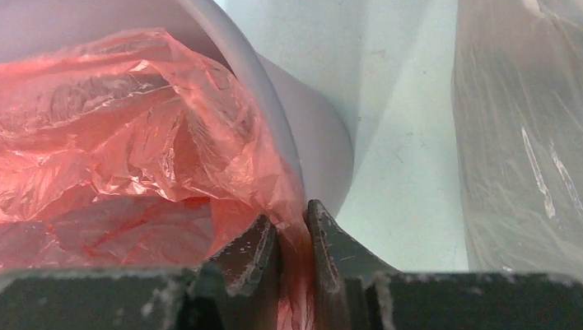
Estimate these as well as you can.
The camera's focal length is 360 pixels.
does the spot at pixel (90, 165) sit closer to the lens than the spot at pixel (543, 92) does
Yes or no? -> no
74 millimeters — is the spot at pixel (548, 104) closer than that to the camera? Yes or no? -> no
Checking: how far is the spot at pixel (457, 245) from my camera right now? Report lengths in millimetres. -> approximately 355 millimeters
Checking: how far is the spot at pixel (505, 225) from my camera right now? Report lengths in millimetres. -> approximately 186 millimeters
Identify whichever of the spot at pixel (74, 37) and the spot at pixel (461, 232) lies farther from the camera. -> the spot at pixel (461, 232)
